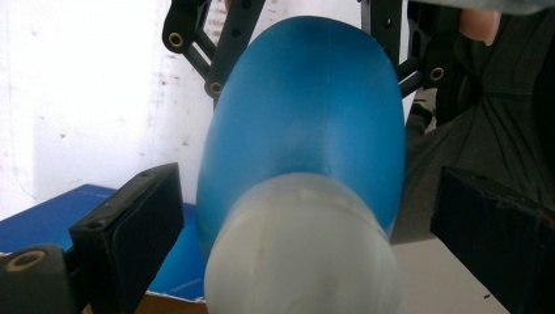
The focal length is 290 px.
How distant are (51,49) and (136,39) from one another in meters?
0.103

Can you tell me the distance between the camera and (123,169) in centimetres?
36.6

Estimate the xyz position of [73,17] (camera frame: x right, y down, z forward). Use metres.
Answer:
(-0.233, -0.160, 0.321)

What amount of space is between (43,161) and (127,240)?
0.401m

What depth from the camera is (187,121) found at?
1.143 ft

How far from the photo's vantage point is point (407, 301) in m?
1.241

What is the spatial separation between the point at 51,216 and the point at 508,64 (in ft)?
1.983

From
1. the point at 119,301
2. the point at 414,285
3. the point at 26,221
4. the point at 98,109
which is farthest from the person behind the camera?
the point at 414,285

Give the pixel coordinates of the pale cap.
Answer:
(301, 255)

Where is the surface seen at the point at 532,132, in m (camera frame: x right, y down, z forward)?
(0.342, -0.033, 0.380)

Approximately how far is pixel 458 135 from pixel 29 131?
60.9 centimetres

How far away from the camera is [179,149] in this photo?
1.174 ft

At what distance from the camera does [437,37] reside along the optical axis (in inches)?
4.54

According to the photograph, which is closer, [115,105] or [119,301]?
[119,301]

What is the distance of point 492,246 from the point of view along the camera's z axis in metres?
0.072

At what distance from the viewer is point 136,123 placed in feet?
1.149

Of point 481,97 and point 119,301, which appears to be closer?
point 119,301

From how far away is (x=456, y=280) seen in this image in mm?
1207
